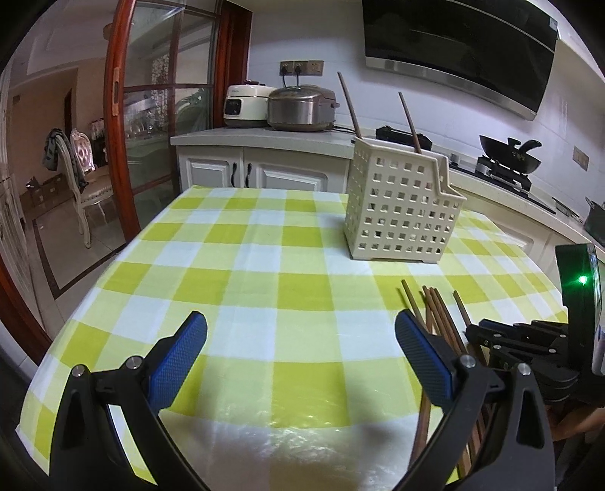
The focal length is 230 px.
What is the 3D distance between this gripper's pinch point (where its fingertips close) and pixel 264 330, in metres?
0.086

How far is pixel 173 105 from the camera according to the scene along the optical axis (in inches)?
36.32

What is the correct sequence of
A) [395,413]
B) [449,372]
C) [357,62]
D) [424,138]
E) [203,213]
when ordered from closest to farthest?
[449,372], [395,413], [203,213], [424,138], [357,62]

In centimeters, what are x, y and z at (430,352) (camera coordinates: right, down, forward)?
(5.2, 4.2, 7.7)

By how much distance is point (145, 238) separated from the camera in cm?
31.1

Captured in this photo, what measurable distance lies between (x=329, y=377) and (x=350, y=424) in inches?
1.71

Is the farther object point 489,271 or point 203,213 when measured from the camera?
point 203,213

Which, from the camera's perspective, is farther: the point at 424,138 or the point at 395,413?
the point at 424,138

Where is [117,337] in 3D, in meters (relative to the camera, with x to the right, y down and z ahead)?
(-0.180, 0.087, 0.163)

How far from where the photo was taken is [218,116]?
118.9 centimetres

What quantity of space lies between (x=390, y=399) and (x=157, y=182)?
128.4 cm

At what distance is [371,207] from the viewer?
262mm

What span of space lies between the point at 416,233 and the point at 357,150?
0.430ft

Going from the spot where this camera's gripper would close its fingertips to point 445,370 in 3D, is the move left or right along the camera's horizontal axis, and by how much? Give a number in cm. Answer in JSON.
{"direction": "right", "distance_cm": 5.3}

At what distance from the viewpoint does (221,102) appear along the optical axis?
1.150m

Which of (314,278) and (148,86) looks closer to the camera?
(314,278)

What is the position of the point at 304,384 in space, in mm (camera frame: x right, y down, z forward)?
(2, 104, 158)

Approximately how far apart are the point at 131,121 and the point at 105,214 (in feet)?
4.891

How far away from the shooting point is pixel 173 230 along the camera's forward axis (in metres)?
0.335

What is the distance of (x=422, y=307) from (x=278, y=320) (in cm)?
16.0

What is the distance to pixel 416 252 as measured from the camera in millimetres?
293

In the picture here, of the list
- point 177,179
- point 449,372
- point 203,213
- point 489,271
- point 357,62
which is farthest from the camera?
point 177,179

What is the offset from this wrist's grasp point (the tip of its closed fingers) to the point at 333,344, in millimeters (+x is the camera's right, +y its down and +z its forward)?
(28, 49, 62)

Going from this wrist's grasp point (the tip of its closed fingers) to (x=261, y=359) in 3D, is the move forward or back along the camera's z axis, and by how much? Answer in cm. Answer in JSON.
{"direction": "forward", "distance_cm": 4.4}

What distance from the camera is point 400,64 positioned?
0.747m

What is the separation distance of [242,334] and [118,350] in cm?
12.7

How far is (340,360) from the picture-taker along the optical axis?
17.7 cm
